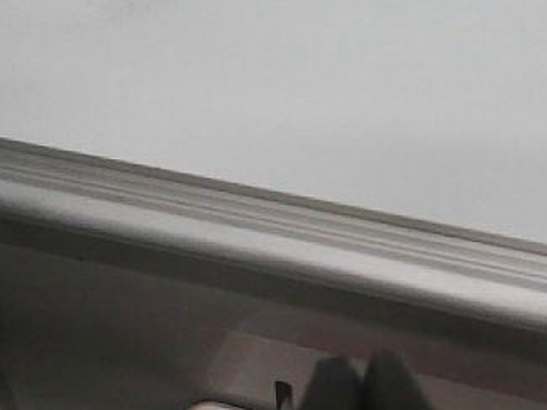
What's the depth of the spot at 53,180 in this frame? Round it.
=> 24 centimeters
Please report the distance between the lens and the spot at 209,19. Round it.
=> 23 centimeters
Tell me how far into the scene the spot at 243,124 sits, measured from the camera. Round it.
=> 23 centimeters
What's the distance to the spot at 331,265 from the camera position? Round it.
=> 22 centimeters
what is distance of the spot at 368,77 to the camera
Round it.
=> 22 centimeters
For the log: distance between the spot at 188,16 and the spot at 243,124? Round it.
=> 3 centimeters
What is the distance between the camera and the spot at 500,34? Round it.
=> 21 centimeters
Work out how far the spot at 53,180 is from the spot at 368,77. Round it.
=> 9 centimeters
